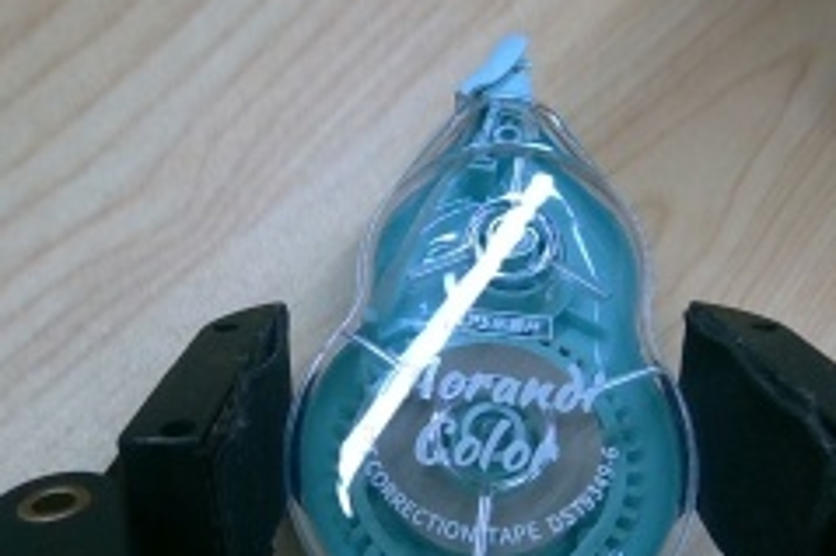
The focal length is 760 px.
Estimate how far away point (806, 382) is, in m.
0.08
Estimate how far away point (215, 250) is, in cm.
12.5
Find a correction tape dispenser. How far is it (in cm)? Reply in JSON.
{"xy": [491, 470], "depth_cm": 8.6}
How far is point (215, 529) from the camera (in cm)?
7.2
